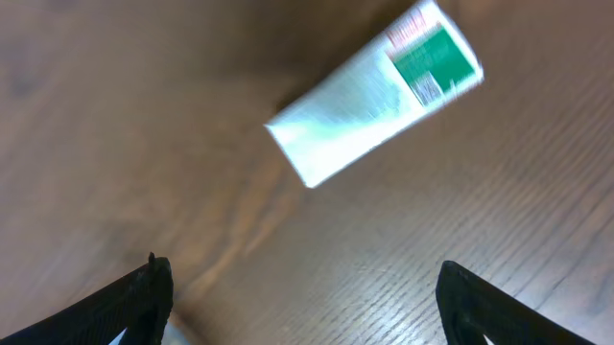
A string stretched from the spot at (605, 134) to the spot at (312, 271) would measure 201 millimeters.
From the viewpoint of this photo, the spot at (63, 222) is 287 millimeters away.
In camera coordinates, the spot at (211, 120) has a depth of 241 millimeters.
The depth of the spot at (228, 214) is 244 millimeters.
Of the spot at (52, 74) and the spot at (312, 271), the camera is closer to the spot at (312, 271).
